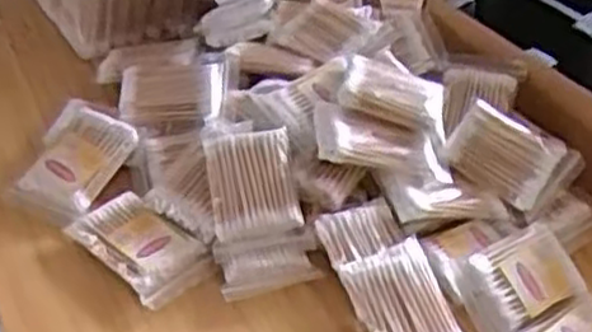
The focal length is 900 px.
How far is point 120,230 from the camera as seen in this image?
60.5 cm

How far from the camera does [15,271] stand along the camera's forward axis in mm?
605

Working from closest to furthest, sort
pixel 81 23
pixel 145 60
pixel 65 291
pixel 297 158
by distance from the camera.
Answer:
pixel 65 291 < pixel 297 158 < pixel 145 60 < pixel 81 23

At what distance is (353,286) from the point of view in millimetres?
561

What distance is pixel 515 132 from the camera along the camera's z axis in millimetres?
650

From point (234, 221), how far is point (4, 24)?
0.335 m

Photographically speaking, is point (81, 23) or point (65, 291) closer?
point (65, 291)

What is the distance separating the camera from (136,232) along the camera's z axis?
610 mm

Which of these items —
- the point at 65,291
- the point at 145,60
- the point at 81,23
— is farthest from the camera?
the point at 81,23

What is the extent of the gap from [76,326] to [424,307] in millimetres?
218

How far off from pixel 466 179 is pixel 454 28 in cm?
16.9

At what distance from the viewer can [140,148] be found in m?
0.662

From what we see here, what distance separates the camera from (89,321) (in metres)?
0.559

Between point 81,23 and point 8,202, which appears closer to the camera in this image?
point 8,202

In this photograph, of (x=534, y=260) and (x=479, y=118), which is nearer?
(x=534, y=260)

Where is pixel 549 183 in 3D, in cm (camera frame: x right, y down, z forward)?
(18.0, 1.3, 63.7)

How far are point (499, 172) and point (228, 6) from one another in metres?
0.262

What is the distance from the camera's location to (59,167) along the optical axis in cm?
62.6

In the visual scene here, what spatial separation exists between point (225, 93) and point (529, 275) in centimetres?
27.3

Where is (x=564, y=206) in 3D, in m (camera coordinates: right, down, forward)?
(0.196, 0.030, 0.653)

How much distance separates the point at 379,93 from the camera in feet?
2.129

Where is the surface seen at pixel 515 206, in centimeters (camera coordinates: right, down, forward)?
(15.6, 2.9, 63.6)

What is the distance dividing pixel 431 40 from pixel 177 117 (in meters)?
0.226
